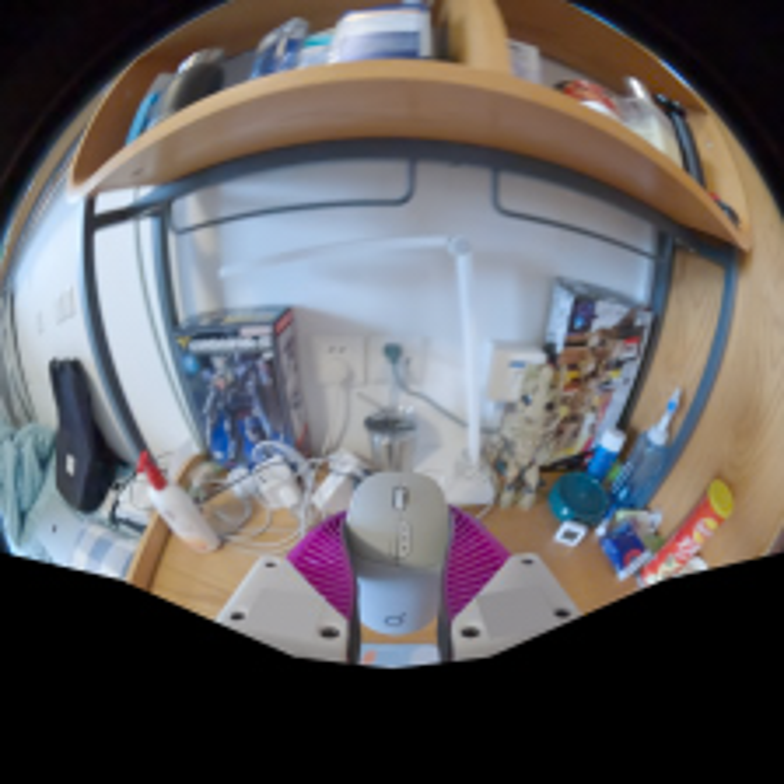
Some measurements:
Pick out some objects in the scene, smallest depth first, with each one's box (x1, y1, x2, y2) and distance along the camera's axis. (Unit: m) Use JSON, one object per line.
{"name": "white bottle with red cap", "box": [136, 452, 220, 553], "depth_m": 0.313}
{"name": "blue plastic bottle", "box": [595, 388, 679, 536], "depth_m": 0.396}
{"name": "blue model kit box", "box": [175, 308, 308, 469], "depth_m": 0.425}
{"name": "beige robot figure", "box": [497, 364, 560, 508], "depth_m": 0.425}
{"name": "blue plastic bottle", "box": [588, 427, 626, 483], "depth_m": 0.454}
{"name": "teal round container", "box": [550, 472, 609, 525], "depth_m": 0.460}
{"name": "white charging cable", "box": [220, 441, 322, 553], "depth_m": 0.474}
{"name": "white charging cable", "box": [322, 357, 350, 458], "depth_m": 0.505}
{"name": "white desk lamp", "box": [220, 234, 494, 504], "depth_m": 0.508}

